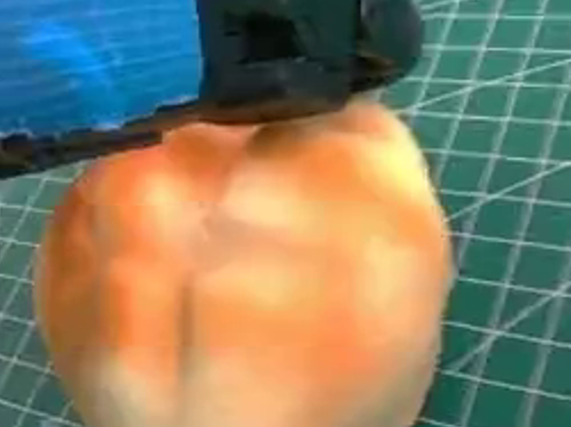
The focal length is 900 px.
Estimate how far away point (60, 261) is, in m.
0.149
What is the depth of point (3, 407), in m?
0.191
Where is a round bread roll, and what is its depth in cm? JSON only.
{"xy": [245, 304], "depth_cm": 12.7}
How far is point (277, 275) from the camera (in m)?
0.127
